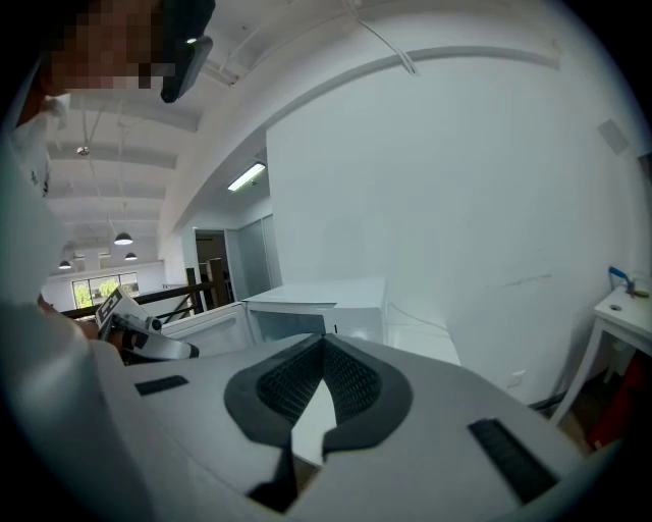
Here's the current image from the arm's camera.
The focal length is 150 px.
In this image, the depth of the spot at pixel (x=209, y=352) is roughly 348mm.
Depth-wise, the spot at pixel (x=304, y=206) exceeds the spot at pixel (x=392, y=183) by 226mm.
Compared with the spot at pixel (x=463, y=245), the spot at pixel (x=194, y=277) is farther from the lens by 1994mm.
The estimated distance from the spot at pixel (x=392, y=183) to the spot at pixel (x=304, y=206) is 471mm.
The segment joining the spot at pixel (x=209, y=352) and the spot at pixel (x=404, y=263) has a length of 771mm.
